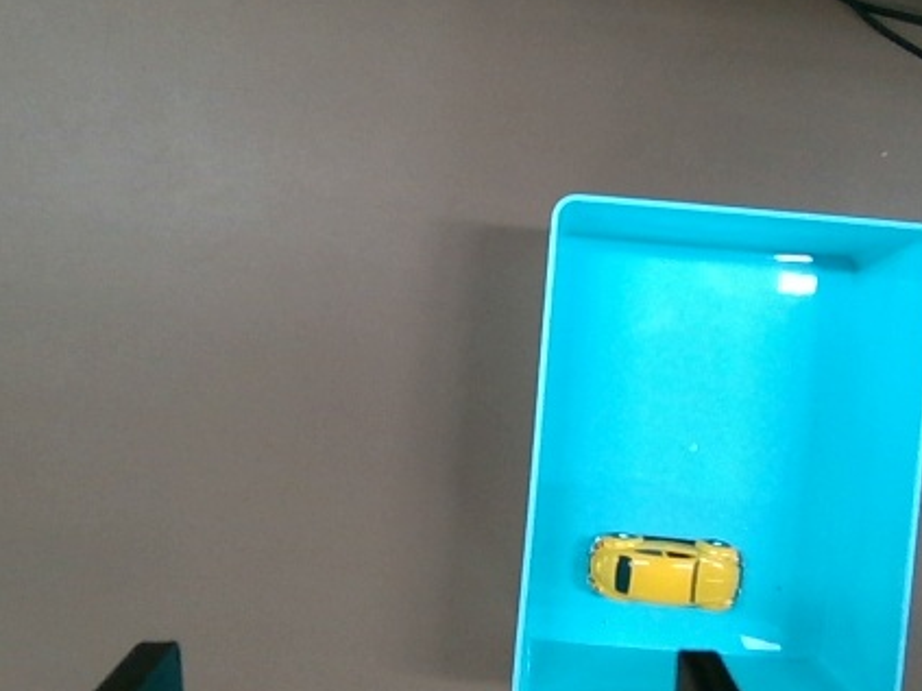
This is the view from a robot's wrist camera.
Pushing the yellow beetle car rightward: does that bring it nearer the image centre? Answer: No.
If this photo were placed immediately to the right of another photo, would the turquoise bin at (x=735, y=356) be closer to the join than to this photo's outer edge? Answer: No.
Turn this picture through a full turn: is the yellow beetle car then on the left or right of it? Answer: Right.
